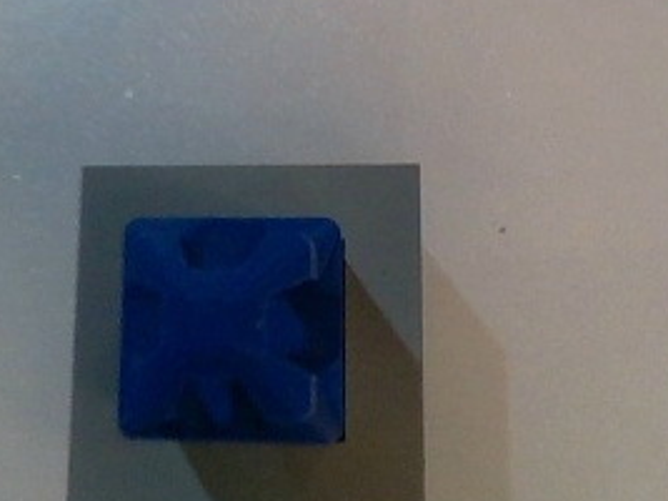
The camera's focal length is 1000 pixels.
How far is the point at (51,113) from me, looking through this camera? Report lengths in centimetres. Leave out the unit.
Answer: 34.3
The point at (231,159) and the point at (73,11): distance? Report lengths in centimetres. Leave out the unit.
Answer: 8.1
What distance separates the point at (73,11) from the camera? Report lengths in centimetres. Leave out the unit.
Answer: 34.9
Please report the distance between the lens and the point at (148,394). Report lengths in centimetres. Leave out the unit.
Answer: 17.9
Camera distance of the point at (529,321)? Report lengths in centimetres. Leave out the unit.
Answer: 33.2
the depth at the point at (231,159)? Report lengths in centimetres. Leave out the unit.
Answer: 34.1
